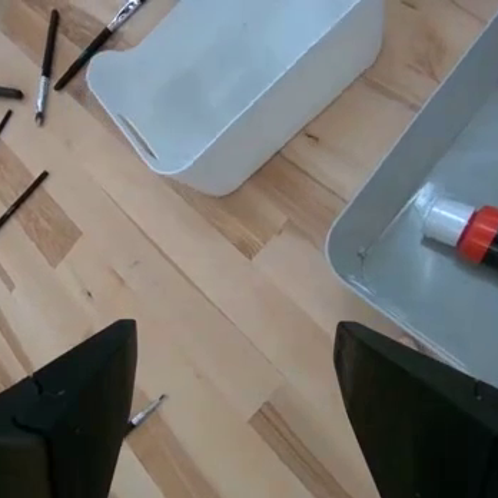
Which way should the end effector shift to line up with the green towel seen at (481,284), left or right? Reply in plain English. I can't see the green towel here.
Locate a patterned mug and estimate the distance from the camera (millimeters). No patterned mug in view, so I can't say.
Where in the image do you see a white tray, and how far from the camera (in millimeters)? (222,86), 397 mm
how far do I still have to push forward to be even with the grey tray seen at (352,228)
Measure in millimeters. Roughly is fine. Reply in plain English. That'd be 174 mm.
